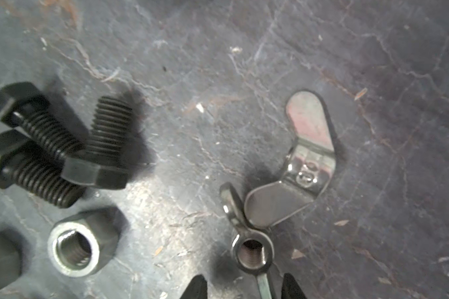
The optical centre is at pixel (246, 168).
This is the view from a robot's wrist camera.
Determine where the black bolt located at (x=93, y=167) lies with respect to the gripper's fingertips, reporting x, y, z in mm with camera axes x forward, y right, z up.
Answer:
[-12, -54, 49]
